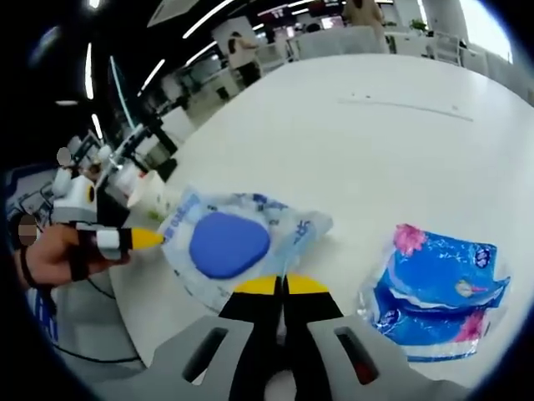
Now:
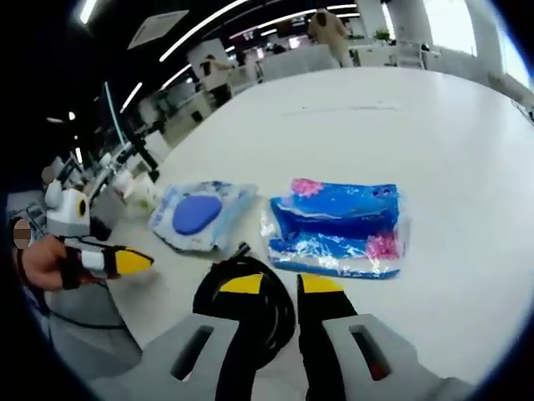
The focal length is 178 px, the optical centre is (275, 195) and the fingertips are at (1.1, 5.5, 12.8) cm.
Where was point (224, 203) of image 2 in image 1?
[273, 237]
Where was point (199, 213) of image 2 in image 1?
[233, 246]
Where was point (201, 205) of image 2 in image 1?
[235, 232]
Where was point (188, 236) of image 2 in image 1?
[213, 281]
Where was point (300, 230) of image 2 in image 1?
[399, 312]
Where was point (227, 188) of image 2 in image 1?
[278, 211]
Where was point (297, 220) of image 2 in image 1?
[407, 308]
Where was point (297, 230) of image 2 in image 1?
[395, 311]
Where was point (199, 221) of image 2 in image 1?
[233, 263]
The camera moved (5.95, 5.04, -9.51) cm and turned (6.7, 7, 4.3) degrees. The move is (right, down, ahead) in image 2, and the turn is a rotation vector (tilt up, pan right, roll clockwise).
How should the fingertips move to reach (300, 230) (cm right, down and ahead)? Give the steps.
Same point in image 1: (399, 312)
Lens distortion: too large to triangulate
Depth by eye: about 17.4 cm
Right of the camera = (x - centre x) * depth / focal length = (300 - 275) * 17.4 / 178 = 2.4 cm
Down from the camera = (y - centre y) * depth / focal length = (230 - 195) * 17.4 / 178 = 3.4 cm
Offset = (right, down, depth) - fingertips = (2.4, 3.4, 17.4) - (1.1, 5.5, 12.8) = (1.3, -2.1, 4.6) cm
Between the fingers? no
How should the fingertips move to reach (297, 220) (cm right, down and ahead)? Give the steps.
Same point in image 1: (407, 308)
Lens distortion: too large to triangulate
Depth by eye: about 17.0 cm
Right of the camera = (x - centre x) * depth / focal length = (297 - 275) * 17.0 / 178 = 2.1 cm
Down from the camera = (y - centre y) * depth / focal length = (220 - 195) * 17.0 / 178 = 2.4 cm
Offset = (right, down, depth) - fingertips = (2.1, 2.4, 17.0) - (1.1, 5.5, 12.8) = (1.0, -3.1, 4.2) cm
Between the fingers? no
